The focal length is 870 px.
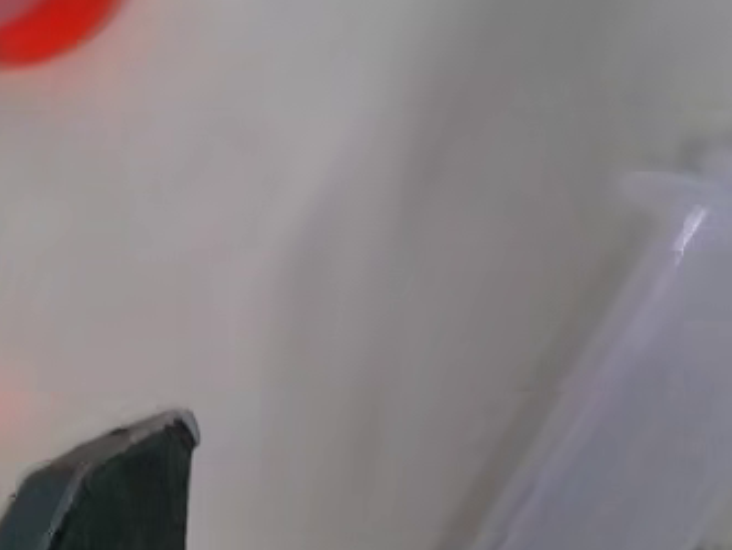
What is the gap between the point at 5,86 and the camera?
223mm

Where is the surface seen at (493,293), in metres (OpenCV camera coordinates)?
(0.027, 0.004, 0.187)

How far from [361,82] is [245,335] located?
0.210 feet

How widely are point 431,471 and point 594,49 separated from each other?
0.10m

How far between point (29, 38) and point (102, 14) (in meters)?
0.02

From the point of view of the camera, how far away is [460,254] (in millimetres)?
191

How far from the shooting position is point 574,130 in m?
0.19

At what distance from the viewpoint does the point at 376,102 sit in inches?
8.03

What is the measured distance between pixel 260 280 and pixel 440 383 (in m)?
0.05

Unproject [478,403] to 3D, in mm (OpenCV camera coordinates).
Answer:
(24, 27, 180)

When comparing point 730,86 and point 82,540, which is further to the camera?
point 730,86

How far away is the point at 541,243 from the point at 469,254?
0.02 m

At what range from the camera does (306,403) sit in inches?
7.43

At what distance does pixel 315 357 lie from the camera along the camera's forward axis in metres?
0.19

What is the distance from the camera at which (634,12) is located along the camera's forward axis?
199 millimetres

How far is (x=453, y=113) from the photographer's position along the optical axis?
200 mm

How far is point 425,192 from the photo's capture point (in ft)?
0.64

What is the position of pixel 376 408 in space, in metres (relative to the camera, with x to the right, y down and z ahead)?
(0.002, 0.029, 0.185)

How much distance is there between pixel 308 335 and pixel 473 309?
37 mm
